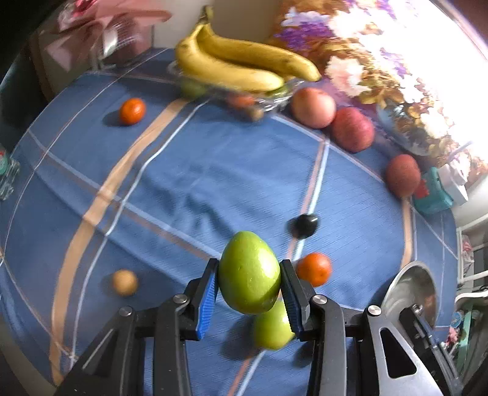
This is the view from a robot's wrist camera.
- depth check: moving the brown fruit located at (124, 282) to the small black fruit located at (303, 224), does it go closer to the camera or farther from it?
1: closer
2: farther
- 2
- i need to know: does the small black fruit located at (303, 224) go farther from the camera or closer to the camera when it's moved to the green fruit located at (249, 276)?
1: closer
2: farther
- 1
- Which way, left or right, should the brown fruit located at (124, 282) be dragged across the image to reach the green fruit located at (249, 276)?
1: left
2: right
- 2
- Moving the brown fruit located at (124, 282) horizontally to reach the small black fruit located at (303, 224): right or left?
1: left
2: right
- 2
